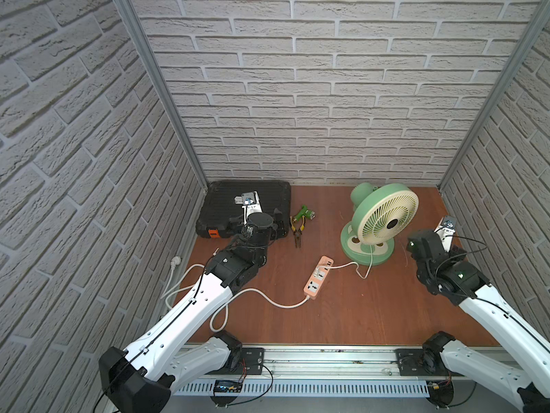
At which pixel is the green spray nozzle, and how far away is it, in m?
(304, 211), 1.092 m
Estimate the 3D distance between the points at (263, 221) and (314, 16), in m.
0.63
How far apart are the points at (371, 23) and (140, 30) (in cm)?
69.7
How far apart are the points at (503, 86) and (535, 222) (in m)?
0.48
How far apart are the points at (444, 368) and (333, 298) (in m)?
0.37
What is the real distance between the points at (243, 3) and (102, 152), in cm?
56.3
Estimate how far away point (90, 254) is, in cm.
61.7
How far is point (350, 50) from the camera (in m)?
0.80
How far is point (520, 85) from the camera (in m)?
0.81
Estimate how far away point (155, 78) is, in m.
0.85
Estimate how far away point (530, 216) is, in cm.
76.2
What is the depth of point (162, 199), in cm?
91.3
